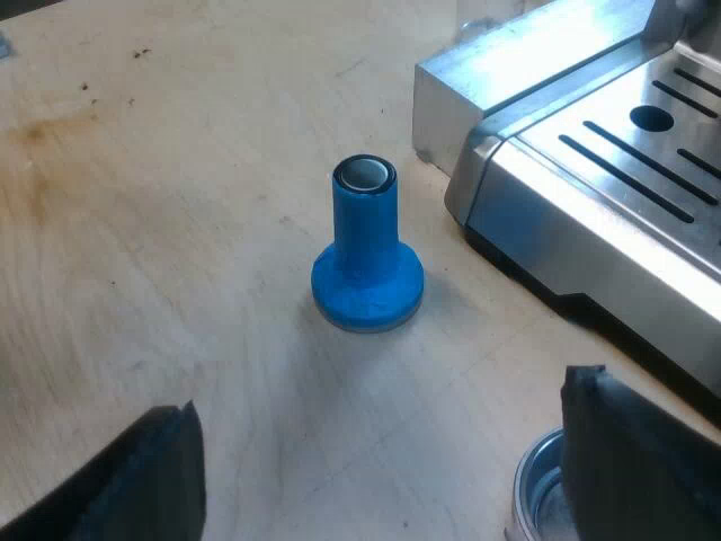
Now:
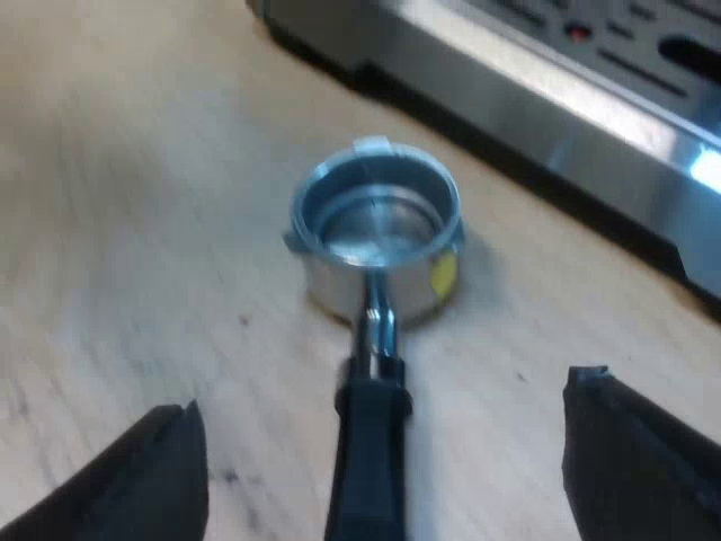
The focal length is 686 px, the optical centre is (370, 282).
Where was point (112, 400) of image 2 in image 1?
out of view
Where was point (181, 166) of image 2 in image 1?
[368, 380]
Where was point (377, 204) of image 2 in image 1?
hidden
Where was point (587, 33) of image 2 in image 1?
out of view
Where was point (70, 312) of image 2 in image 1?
out of view
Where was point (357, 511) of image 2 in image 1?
out of view
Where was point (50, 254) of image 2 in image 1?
[228, 472]
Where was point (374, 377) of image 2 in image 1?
out of view
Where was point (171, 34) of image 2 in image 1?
hidden
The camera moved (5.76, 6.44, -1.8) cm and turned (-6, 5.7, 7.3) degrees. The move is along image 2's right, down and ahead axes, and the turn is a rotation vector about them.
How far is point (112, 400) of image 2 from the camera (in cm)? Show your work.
In image 1: out of view, so can't triangulate
Estimated depth ≈ 24.5 cm
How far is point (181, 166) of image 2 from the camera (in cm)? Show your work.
In image 1: (368, 380)
Lens distortion: small
Without the rotation = (368, 380) rotated by (6, -5.7, -7.3) degrees = (308, 312)
Parallax in y = 312 - 166 = 146 px
Pixels from centre = 312 - 282 = 30 px
Depth = (focal length * move down - pixels from centre * move ahead) / parallax = (686 * 6.44 - 30 * (-1.8)) / 146 = (4417.84 - (-54)) / 146 = 4471.84 / 146 = 30.6 cm
